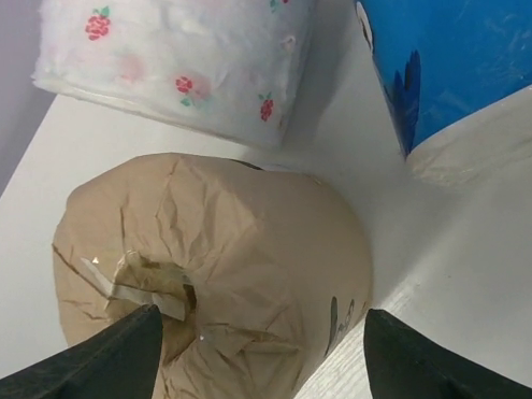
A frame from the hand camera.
If a vertical crop line were drawn between the blue roll near 517,65 and the tan roll near 205,301, which side, right or left, should you keep to retain the blue roll near 517,65?

right

To move the blue roll near 517,65 onto the spot of the tan roll near 205,301 by the shortest path, which way does it go in the image, left or right?

left

